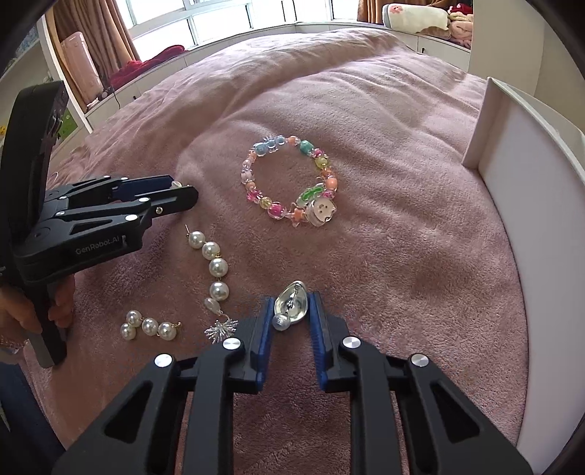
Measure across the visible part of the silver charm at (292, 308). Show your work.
True span: about 1.8 cm
Edges: (278, 296), (302, 318)
Span in the image = sqrt((302 - 278)^2 + (318 - 296)^2) = 33 px
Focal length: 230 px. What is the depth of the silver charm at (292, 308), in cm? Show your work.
Depth = focal length * true span / span in the image = 230 * 1.8 / 33 = 12.5 cm
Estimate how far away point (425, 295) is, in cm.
11.1
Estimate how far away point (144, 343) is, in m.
0.112
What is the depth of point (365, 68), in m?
0.256
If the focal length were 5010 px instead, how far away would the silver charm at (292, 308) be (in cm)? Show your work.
Depth = focal length * true span / span in the image = 5010 * 1.8 / 33 = 273.3 cm
